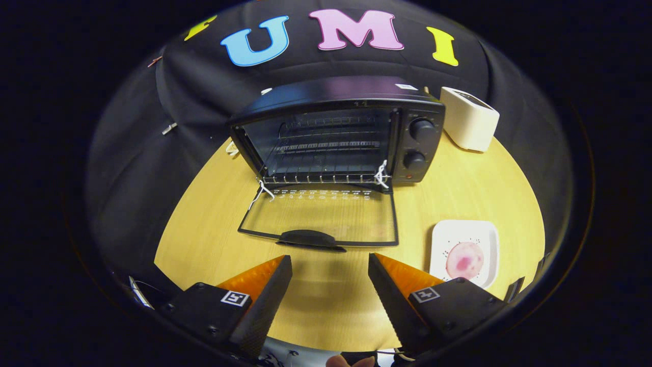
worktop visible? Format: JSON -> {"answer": true}
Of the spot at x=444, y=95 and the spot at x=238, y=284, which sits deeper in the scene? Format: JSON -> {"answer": "spot at x=444, y=95"}
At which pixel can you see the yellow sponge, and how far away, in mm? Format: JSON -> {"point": null, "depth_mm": null}
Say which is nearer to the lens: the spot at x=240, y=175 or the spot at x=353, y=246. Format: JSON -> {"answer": "spot at x=353, y=246"}
